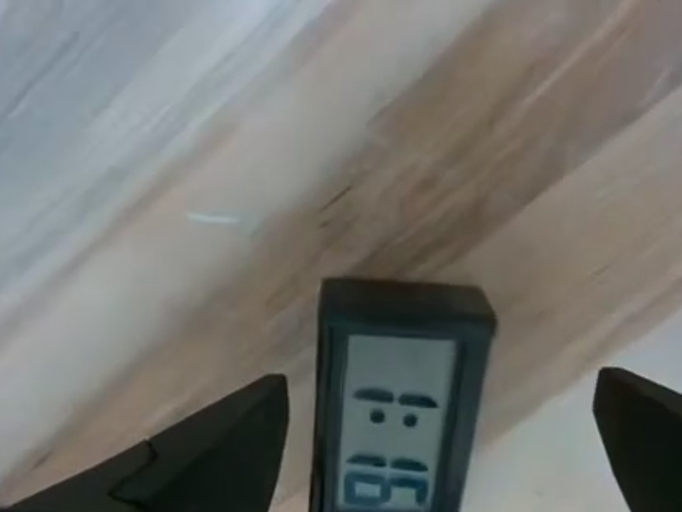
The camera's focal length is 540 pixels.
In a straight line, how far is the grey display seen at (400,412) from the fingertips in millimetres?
13 millimetres

